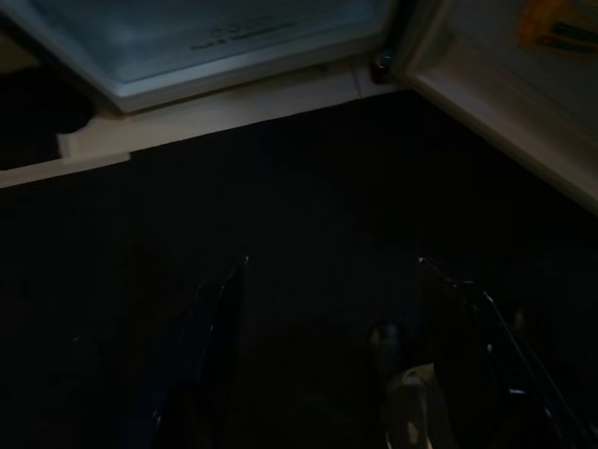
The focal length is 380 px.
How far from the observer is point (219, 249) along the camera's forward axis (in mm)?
537

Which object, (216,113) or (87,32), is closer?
(87,32)

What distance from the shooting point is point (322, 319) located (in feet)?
1.726

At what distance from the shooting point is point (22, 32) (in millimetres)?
351

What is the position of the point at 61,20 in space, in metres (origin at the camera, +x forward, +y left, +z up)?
(0.375, 0.239, 0.203)

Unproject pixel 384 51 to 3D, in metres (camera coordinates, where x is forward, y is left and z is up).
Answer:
(0.514, -0.112, 0.235)

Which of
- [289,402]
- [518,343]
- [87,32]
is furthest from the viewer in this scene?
[289,402]

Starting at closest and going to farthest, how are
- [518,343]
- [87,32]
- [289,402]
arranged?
[518,343], [87,32], [289,402]

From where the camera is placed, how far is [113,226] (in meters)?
0.543

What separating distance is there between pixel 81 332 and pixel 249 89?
0.420 m

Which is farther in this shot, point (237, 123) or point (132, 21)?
point (237, 123)

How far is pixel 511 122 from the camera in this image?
17.86 inches

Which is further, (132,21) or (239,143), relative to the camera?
(239,143)

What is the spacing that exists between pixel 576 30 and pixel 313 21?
0.297 metres

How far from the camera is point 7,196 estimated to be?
0.547 m

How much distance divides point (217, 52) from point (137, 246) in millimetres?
286

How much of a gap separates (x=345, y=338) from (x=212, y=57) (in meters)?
0.411

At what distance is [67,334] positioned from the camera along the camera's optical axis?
1.739 feet

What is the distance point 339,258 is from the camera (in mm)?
533

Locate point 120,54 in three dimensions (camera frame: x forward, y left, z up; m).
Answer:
(0.470, 0.227, 0.212)

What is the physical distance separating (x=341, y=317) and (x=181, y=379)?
0.479 metres

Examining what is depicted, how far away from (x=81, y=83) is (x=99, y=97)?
4.0 centimetres

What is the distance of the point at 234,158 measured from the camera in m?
0.547
